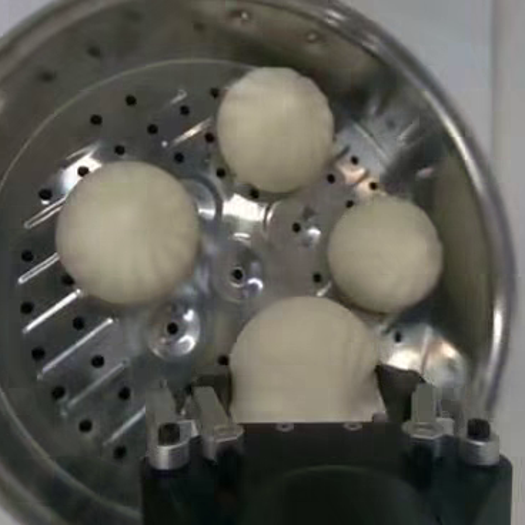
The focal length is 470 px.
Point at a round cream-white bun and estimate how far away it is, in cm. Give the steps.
Pixel: (129, 227)
Endpoints: (56, 233), (199, 233)
Size in the image = 199 - 56 = 143 px
Real size ≈ 7.0 cm
Distance = focal length × real size / size in the image = 470 × 7.0 / 143 = 23.0 cm
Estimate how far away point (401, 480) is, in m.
0.135
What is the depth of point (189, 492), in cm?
13.1
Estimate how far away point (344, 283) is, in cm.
29.6
